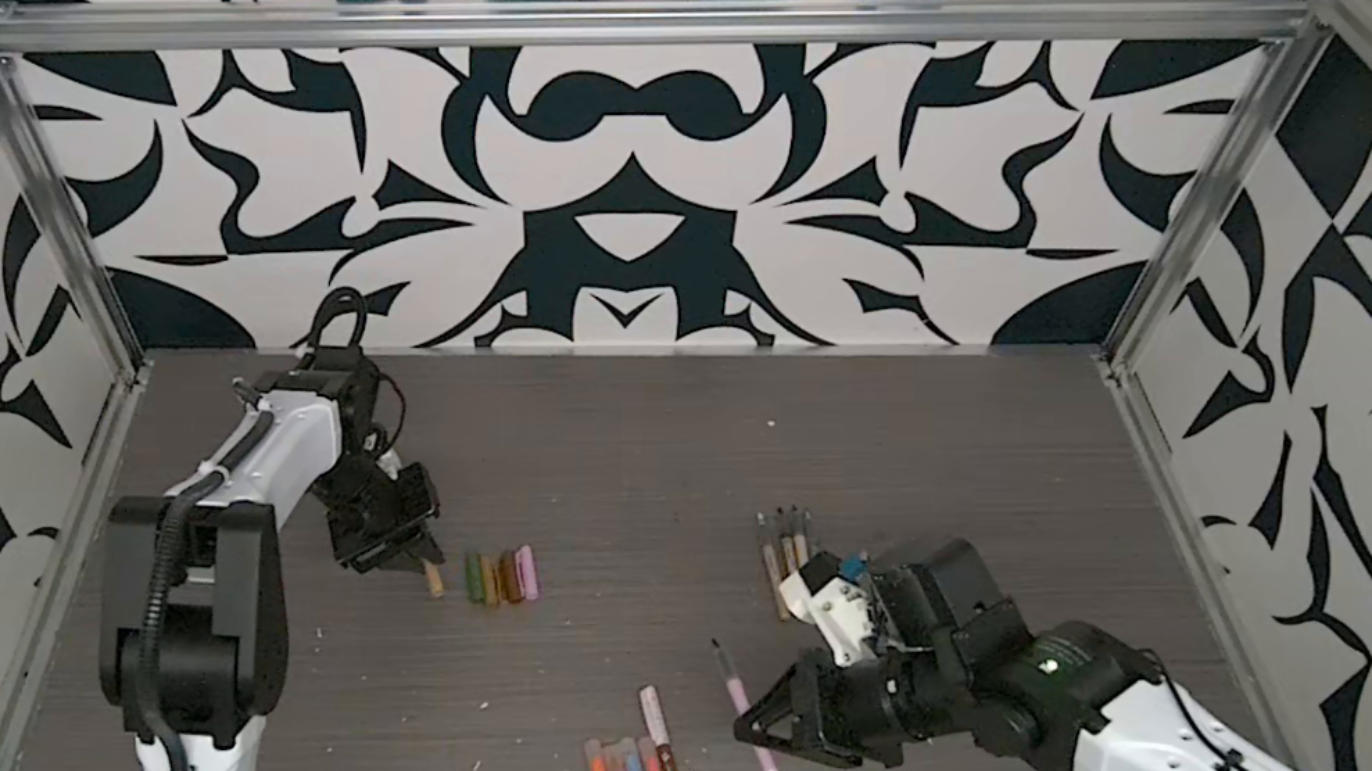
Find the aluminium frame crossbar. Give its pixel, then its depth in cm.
(448, 21), 97.2 cm
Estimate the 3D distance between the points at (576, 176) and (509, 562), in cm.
40.6
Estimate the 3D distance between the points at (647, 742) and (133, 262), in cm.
76.9
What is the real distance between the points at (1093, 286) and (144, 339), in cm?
112.0
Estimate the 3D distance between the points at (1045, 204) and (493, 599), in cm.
72.0
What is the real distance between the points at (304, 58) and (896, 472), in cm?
74.4
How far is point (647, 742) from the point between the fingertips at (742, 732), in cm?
16.4
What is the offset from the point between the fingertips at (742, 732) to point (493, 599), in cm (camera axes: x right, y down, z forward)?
-20.4, -6.7, 23.5
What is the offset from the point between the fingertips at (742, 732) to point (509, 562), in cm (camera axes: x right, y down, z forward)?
-19.0, -10.0, 26.7
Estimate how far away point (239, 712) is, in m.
0.61
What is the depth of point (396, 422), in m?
0.93
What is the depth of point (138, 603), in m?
0.60
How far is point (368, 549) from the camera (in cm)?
92.5
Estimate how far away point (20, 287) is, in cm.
106.3
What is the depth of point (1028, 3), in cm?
95.7
